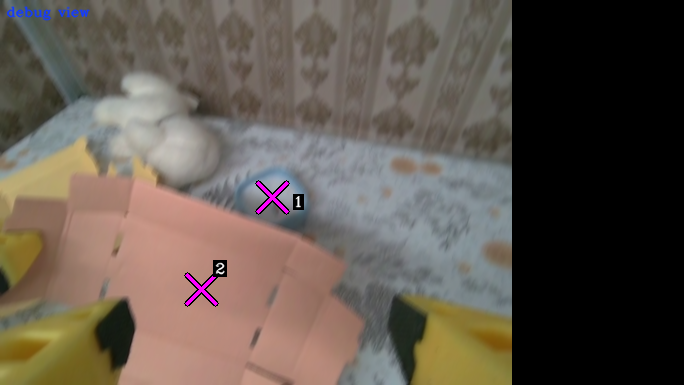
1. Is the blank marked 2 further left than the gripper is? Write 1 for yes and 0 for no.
1
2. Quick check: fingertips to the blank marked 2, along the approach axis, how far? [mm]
143 millimeters
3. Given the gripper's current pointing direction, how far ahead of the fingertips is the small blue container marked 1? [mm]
327 millimeters
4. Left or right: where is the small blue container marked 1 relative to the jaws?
right
